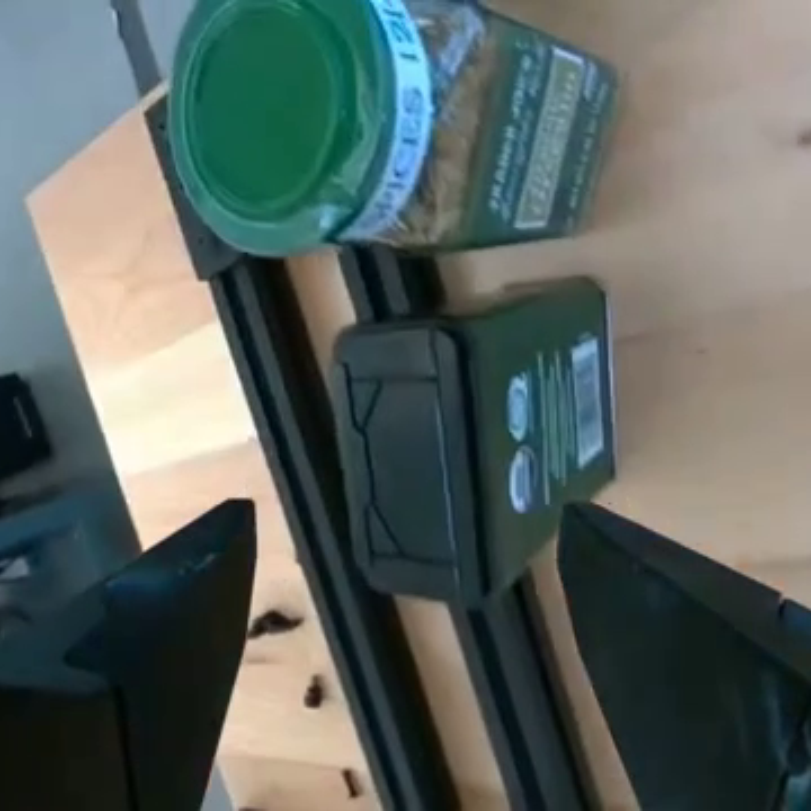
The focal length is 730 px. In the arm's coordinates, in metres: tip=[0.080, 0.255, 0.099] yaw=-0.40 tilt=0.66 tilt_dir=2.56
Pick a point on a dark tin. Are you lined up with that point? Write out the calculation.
Dark tin: pixel (485, 440)
Where the gripper would land if lowered straight down: (530, 458)
Offset right in the image ~ -0.005 m
Offset up in the image ~ 0.006 m
Image right, in the arm's axes = (cos(yaw), sin(yaw)) = (cos(-0.40), sin(-0.40)) = (0.921, -0.389)
Image up, in the arm's axes = (-sin(yaw), cos(yaw)) = (0.389, 0.921)
Move = offset right * image right + offset up * image up = -0.005 * (0.921, -0.389) + 0.006 * (0.389, 0.921) = (-0.002, 0.007) m
Target = tip + move = (0.080, 0.255) + (-0.002, 0.007) = (0.078, 0.262) m
Distance to move = sqrt((-0.002)**2 + 0.007**2) = 0.007 m
Lined up (within 0.02 m)? 0.007 < 0.02, so yes
